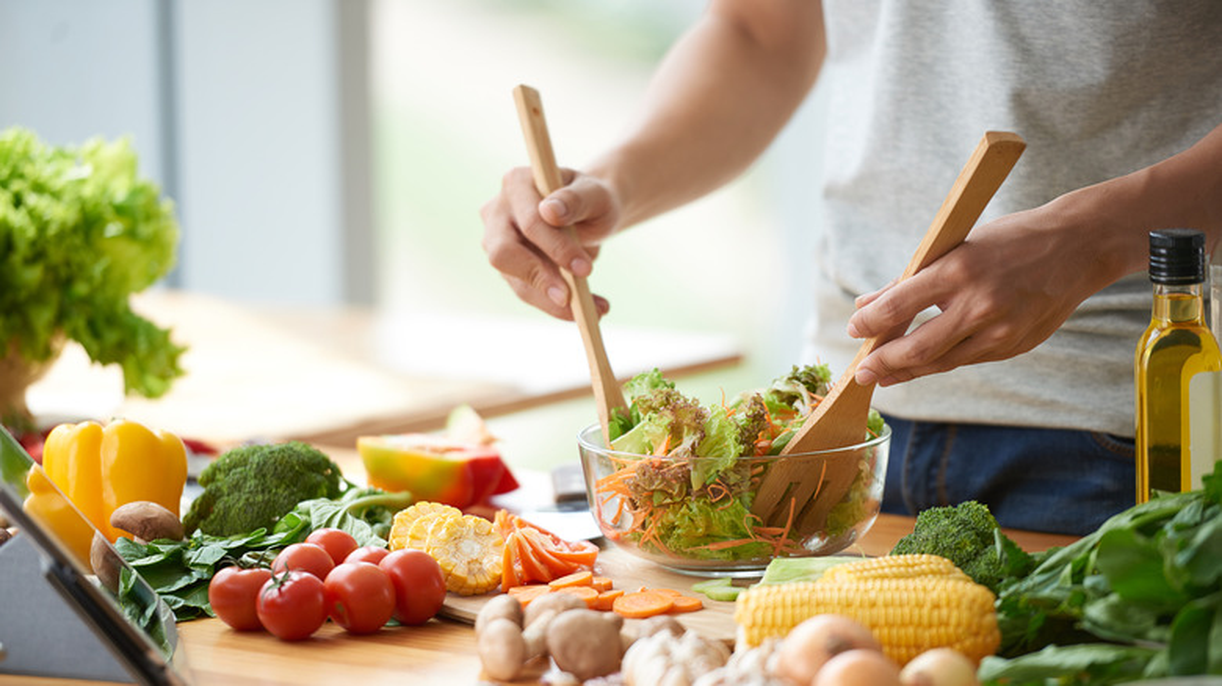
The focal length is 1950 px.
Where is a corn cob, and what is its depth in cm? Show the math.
Pixel: (882, 606)
Endpoints: (738, 600), (995, 613)
Span in pixels = √((995 - 738)² + (613 - 600)²) = 257 px
Actual span ≈ 14.4 cm
Depth = focal length · actual span / span in pixels = 1950 · 14.4 / 257 = 109.3 cm
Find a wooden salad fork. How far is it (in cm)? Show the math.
Pixel: (849, 398)
Endpoints: (780, 523), (1003, 132)
Span in pixels = √((1003 - 780)² + (523 - 132)²) = 450 px
Actual span ≈ 29.8 cm
Depth = focal length · actual span / span in pixels = 1950 · 29.8 / 450 = 129.1 cm
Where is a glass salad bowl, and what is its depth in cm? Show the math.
Pixel: (721, 506)
Endpoints: (589, 503), (878, 506)
Span in pixels = √((878 - 589)² + (506 - 503)²) = 289 px
Actual span ≈ 19.1 cm
Depth = focal length · actual span / span in pixels = 1950 · 19.1 / 289 = 128.9 cm
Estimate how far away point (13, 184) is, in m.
1.78
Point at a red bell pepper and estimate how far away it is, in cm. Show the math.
Pixel: (436, 467)
Endpoints: (357, 451), (516, 481)
Span in pixels = √((516 - 357)² + (481 - 451)²) = 162 px
Actual span ≈ 12.4 cm
Depth = focal length · actual span / span in pixels = 1950 · 12.4 / 162 = 149.3 cm
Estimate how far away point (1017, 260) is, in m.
1.23
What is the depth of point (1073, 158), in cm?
149.4
